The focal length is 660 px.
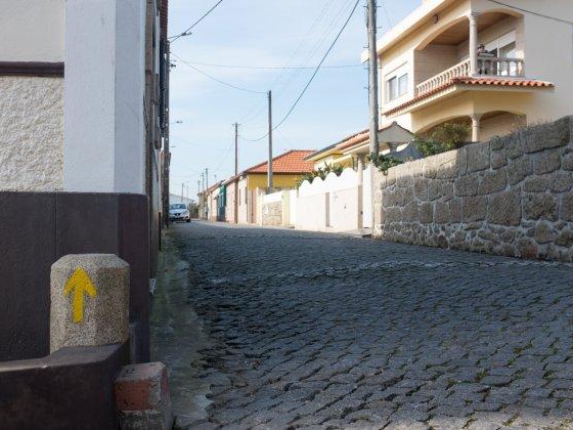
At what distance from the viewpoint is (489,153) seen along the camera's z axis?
32.9 ft

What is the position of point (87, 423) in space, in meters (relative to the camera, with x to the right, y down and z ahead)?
(-0.84, 0.88, 2.77)

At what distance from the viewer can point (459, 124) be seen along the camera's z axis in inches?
815

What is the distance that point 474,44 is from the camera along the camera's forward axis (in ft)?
63.9

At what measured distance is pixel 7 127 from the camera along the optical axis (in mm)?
3761

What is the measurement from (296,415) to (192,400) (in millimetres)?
628

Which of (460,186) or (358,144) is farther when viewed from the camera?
(358,144)

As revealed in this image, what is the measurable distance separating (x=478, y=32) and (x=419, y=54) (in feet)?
7.18

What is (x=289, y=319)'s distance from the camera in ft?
18.3

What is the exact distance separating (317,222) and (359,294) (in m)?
18.4

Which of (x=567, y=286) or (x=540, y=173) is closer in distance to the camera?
(x=567, y=286)

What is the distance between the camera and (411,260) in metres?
9.22

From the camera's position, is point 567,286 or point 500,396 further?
point 567,286

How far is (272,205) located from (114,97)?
3377 cm

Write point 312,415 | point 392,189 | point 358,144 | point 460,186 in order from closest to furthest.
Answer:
point 312,415 < point 460,186 < point 392,189 < point 358,144

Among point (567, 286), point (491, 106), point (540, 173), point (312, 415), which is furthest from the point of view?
point (491, 106)

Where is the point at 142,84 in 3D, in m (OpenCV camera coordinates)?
(-0.96, -0.87, 4.38)

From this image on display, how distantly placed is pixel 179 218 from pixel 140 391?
1756 inches

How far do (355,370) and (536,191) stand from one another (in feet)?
18.7

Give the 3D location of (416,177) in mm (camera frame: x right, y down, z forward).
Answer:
(2556, -732, 12884)

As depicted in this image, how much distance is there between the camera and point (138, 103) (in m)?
3.95

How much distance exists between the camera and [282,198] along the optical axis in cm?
3500

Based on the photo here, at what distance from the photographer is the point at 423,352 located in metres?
4.37
